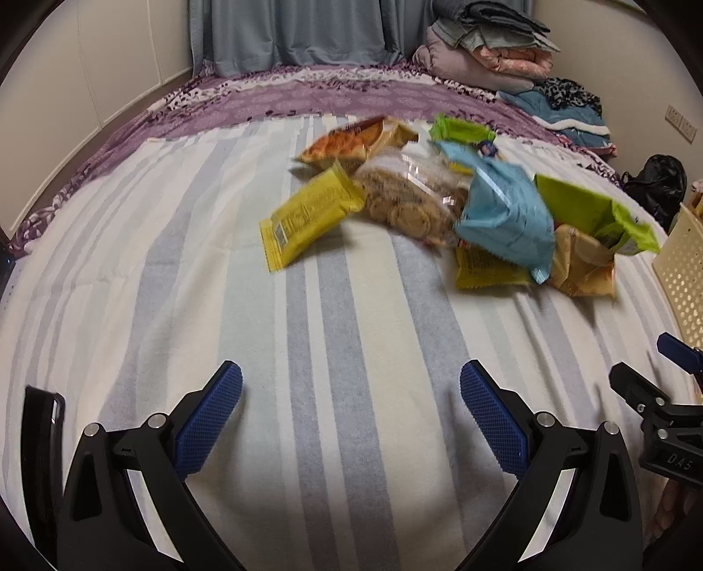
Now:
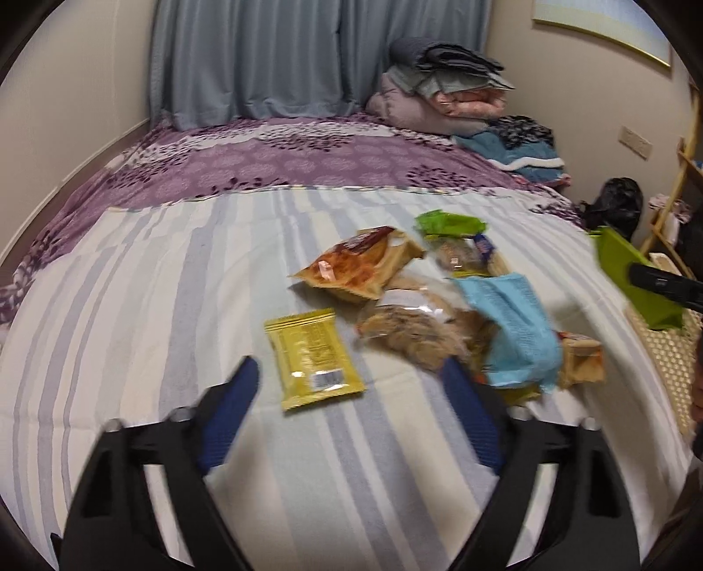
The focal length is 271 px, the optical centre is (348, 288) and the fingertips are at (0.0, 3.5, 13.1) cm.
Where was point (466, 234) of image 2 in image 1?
[473, 141]
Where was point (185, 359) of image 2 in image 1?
[183, 217]
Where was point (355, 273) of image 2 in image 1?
[344, 146]
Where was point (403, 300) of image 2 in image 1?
[380, 160]
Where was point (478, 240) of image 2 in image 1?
[484, 145]
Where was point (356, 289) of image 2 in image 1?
[342, 158]
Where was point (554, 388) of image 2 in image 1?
[549, 277]
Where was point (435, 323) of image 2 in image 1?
[412, 182]
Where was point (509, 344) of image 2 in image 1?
[485, 188]
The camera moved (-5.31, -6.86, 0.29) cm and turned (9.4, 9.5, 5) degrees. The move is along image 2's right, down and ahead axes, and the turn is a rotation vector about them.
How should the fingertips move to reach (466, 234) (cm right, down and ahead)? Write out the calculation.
In image 1: (473, 141)
Lens distortion: too large to triangulate
Depth: about 28.6 cm
Right of the camera: about 13.6 cm
Down from the camera: about -6.2 cm
Offset = (right, down, depth) - fingertips = (13.6, -6.2, 28.6) - (0.0, 3.5, 13.1) = (13.6, -9.7, 15.5) cm
Between the fingers? no
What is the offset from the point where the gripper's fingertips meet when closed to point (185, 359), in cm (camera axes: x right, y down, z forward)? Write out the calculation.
In image 1: (183, 217)
Lens distortion: too large to triangulate
Depth: about 17.3 cm
Right of the camera: about -12.3 cm
Down from the camera: about 5.4 cm
Offset = (right, down, depth) - fingertips = (-12.3, 5.4, 17.3) - (0.0, 3.5, 13.1) = (-12.3, 1.9, 4.2) cm
Between the fingers? no
